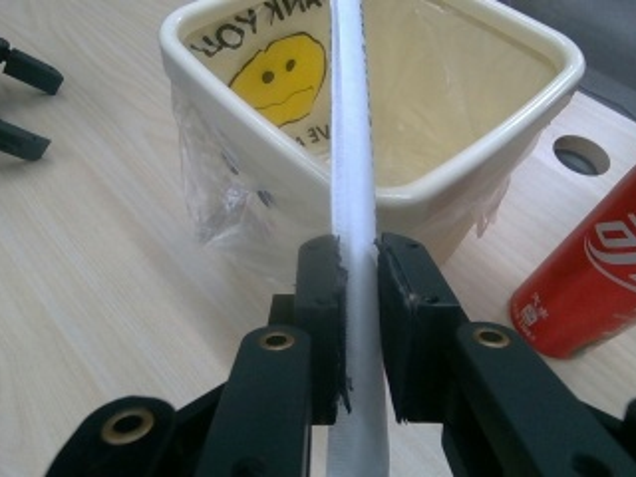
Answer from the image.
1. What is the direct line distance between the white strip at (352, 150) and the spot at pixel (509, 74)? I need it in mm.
162
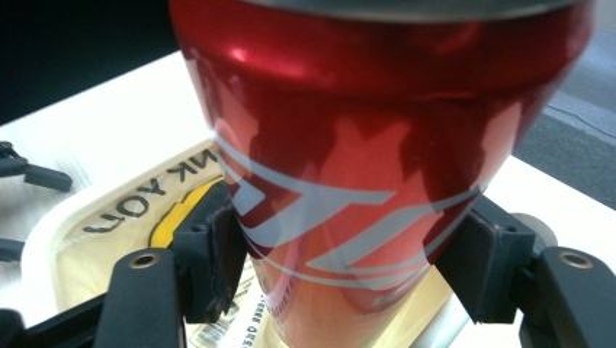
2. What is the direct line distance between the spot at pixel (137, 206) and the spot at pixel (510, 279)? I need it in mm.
177
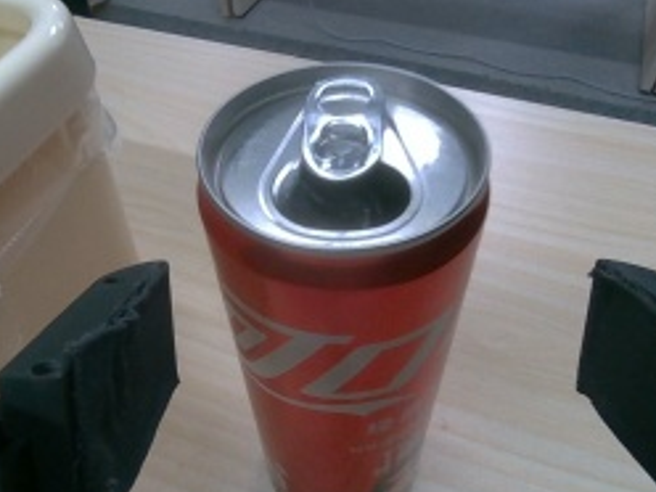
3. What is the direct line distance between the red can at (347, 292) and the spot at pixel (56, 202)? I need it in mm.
84
